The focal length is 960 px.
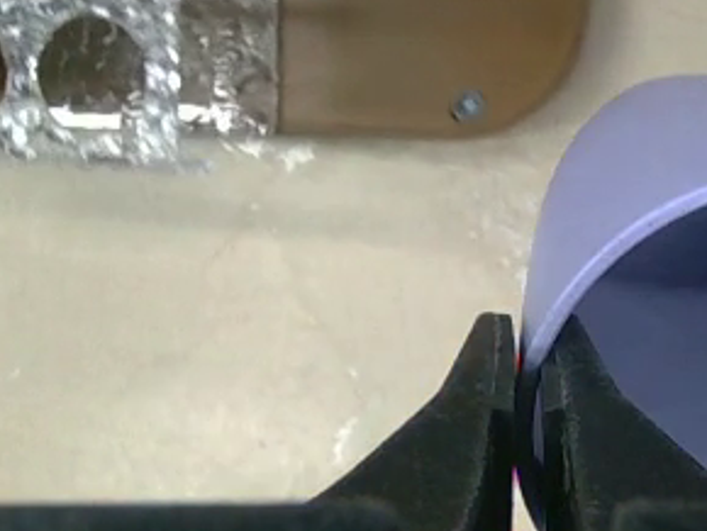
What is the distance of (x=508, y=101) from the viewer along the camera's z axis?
34.9cm

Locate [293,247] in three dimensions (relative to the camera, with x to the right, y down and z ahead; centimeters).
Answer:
(-2.3, -0.8, 41.2)

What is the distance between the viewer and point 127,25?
0.30 m

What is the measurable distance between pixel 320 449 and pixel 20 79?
197mm

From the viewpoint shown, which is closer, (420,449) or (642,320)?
(420,449)

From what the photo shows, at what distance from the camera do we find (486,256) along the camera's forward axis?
38.9cm

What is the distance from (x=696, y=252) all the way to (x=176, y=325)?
27.7 centimetres

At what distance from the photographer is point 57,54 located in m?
0.31

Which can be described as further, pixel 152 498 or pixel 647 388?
pixel 152 498

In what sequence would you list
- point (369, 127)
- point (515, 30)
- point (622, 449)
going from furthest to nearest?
point (369, 127)
point (515, 30)
point (622, 449)

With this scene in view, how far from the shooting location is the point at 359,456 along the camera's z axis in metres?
0.42

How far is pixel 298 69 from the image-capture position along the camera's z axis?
371 mm

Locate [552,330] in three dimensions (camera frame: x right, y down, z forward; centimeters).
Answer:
(2.5, 0.8, 11.8)

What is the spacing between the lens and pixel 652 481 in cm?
8.0

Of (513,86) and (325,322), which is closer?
(513,86)

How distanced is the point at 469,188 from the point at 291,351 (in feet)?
0.34

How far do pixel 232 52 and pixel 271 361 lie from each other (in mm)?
133

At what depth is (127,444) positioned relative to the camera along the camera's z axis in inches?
17.76

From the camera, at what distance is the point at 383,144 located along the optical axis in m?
0.39

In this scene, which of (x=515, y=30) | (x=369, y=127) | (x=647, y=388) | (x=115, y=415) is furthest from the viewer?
(x=115, y=415)

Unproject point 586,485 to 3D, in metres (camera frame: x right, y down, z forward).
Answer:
(0.020, 0.019, 0.079)

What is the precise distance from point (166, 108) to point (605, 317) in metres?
0.16

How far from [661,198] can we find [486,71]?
243 millimetres
